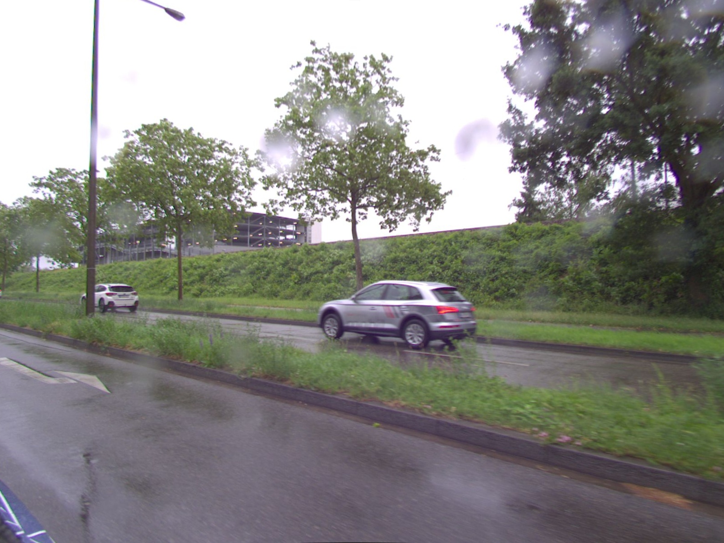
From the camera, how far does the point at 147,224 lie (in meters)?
29.9

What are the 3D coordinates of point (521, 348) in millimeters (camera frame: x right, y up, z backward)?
(4065, -1902, -11584)

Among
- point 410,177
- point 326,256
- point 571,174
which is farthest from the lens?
point 326,256

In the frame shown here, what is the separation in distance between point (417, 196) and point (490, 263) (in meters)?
14.4

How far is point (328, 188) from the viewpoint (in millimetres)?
18917

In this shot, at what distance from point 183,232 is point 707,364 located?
2608 centimetres

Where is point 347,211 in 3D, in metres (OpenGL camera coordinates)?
(-0.68, 2.72, -21.27)

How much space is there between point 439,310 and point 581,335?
406 centimetres

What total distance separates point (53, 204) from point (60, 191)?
54.2 inches

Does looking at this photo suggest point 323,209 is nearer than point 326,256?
Yes

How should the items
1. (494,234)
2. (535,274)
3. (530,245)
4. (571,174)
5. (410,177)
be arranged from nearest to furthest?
(410,177)
(571,174)
(535,274)
(530,245)
(494,234)

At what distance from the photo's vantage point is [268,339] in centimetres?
868

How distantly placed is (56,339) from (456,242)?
27488mm

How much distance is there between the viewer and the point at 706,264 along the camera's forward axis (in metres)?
17.9

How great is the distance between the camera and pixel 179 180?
86.3ft

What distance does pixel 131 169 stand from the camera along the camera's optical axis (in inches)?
1039

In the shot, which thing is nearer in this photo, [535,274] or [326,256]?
[535,274]

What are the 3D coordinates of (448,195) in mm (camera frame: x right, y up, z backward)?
(3718, 3176, -19493)

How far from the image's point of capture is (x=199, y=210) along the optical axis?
24385 mm

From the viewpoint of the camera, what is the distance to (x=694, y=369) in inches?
373

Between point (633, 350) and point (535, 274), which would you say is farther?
point (535, 274)

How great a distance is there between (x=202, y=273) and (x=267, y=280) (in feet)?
45.0

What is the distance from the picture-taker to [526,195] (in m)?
58.0
